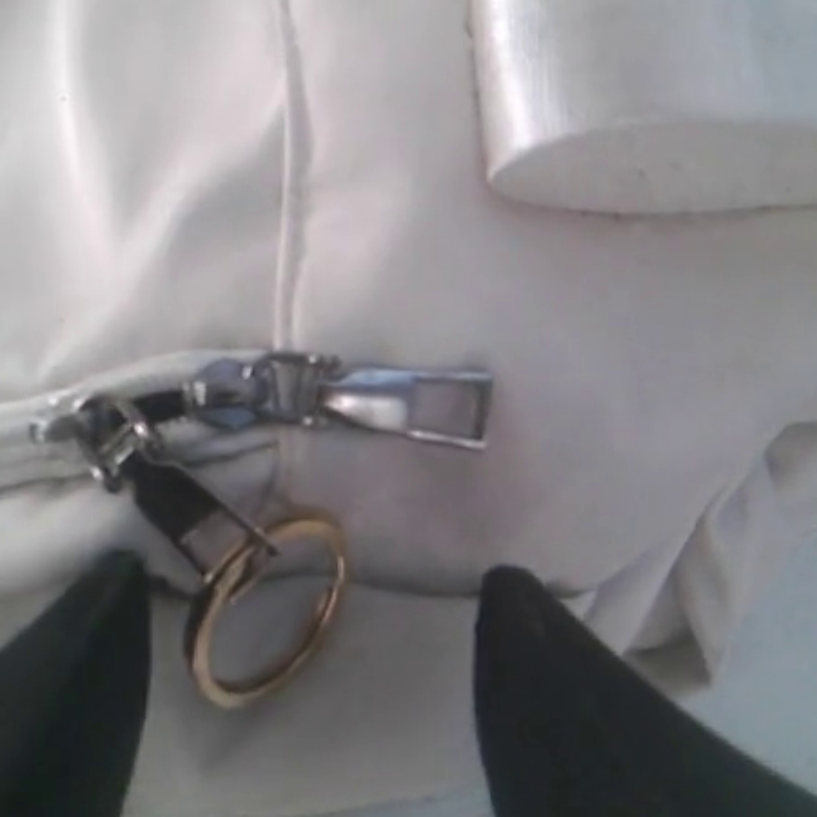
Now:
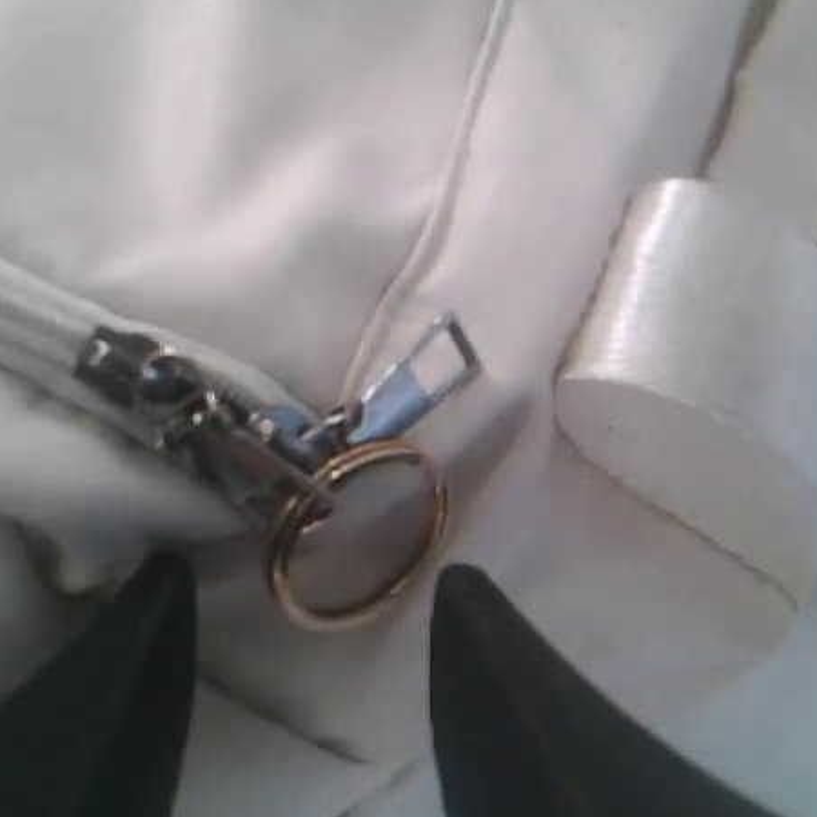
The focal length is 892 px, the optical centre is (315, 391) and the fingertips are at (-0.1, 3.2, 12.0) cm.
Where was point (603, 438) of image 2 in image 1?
[638, 185]
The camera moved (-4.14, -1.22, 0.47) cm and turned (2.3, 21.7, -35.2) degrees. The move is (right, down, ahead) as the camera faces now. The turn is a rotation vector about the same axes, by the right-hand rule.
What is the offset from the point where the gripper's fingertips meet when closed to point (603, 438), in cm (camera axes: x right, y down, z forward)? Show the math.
Same point in image 1: (638, 185)
Lens distortion: small
With the camera's turn undone = (638, 185) rotated by (-2.3, -21.7, 35.2) degrees = (349, 344)
Disparity in x = 349 - 603 = -254 px
Pixels from centre = 349 - 315 = 34 px
Depth = (focal length · move right - pixels from centre · move ahead) / disparity = (892 · (-4.14) - 34 · 0.47) / (-254) = (-3692.88 - 15.98) / (-254) = -3708.86 / (-254) = 14.6 cm
Right of the camera = (x - centre x) · depth / focal length = (603 - 315) · 14.6 / 892 = 4.7 cm
Down from the camera = (y - centre y) · depth / focal length = (438 - 391) · 14.6 / 892 = 0.8 cm
From the fingertips = (right, down, depth) - fingertips = (4.7, 0.8, 14.6) - (-0.1, 3.2, 12.0) = (4.8, -2.4, 2.6) cm
Between the fingers? no
